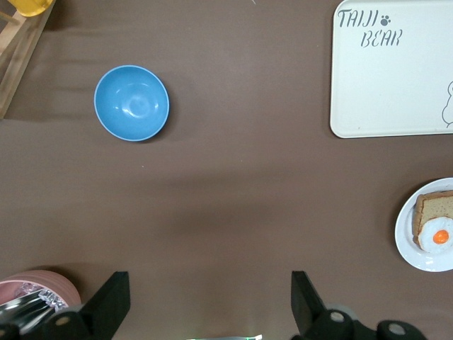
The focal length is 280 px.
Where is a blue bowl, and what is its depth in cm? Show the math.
Location: (131, 97)
Opposite edges: (131, 65), (131, 140)
Size in the image = 140 - 65 = 75 px
Real size ≈ 13.4 cm
Depth = focal length · real size / size in the image = 280 · 13.4 / 75 = 50.0 cm
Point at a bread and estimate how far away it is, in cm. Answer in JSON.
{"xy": [434, 205], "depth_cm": 56.8}
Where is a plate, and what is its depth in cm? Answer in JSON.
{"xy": [422, 260], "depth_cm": 62.8}
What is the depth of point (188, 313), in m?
0.647
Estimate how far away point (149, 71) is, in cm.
48.6
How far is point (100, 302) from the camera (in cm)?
11.8
